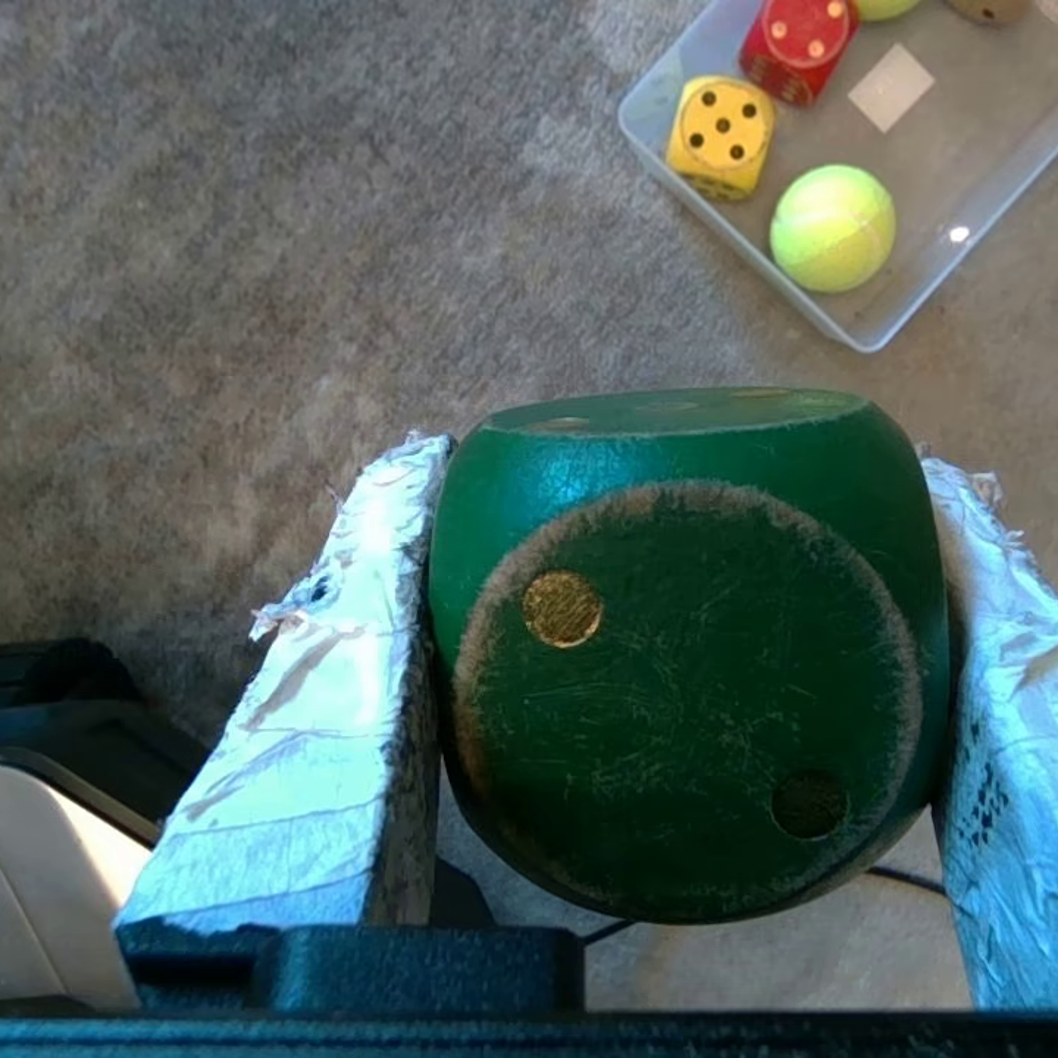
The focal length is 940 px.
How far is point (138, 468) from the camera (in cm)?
56.7
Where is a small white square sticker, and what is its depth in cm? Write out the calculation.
Pixel: (891, 85)
Endpoints: (864, 114), (917, 61)
Apparent size = sqrt((917 - 864)^2 + (114 - 61)^2) = 75 px
Physical size ≈ 4.1 cm
Distance from the camera = focal length * physical size / apparent size = 940 * 4.1 / 75 = 51.4 cm
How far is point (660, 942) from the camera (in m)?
0.596
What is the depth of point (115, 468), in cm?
56.8
